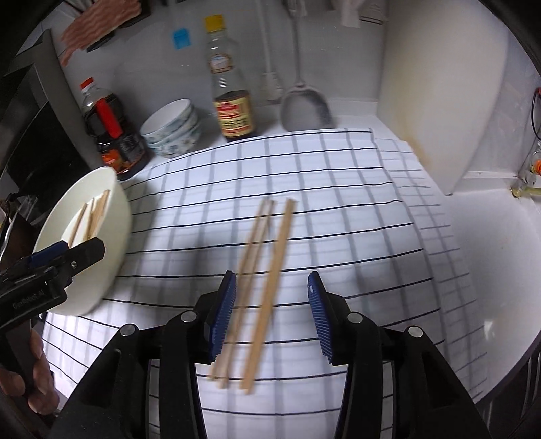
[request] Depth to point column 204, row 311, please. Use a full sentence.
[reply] Point column 204, row 311 lies at roughly 8.2 cm from the camera.
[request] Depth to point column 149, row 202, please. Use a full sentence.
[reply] Point column 149, row 202 lies at roughly 32.0 cm from the camera.
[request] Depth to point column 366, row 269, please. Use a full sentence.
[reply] Point column 366, row 269 lies at roughly 21.3 cm from the camera.
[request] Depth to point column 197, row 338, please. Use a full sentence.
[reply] Point column 197, row 338 lies at roughly 6.9 cm from the camera.
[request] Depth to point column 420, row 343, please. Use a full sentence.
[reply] Point column 420, row 343 lies at roughly 5.5 cm from the camera.
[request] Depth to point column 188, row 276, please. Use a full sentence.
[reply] Point column 188, row 276 lies at roughly 23.6 cm from the camera.
